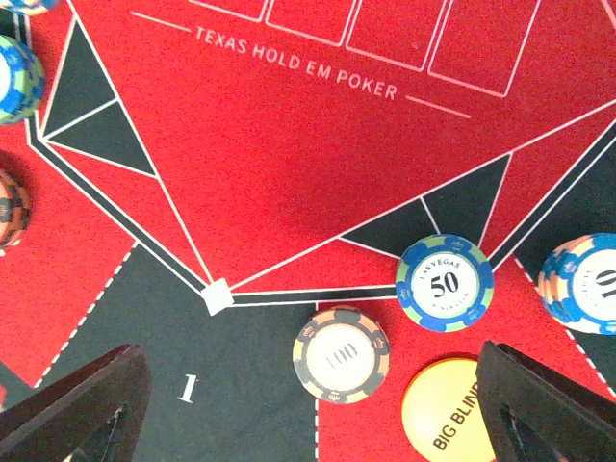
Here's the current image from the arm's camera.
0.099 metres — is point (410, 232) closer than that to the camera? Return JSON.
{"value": false}
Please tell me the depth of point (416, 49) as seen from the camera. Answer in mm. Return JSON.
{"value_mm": 161}
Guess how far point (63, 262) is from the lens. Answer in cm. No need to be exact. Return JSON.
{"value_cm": 18}
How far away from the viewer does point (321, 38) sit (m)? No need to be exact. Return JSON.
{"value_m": 0.16}
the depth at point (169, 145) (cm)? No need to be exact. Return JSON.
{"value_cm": 17}
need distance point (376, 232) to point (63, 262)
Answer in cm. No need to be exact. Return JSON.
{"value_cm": 15}
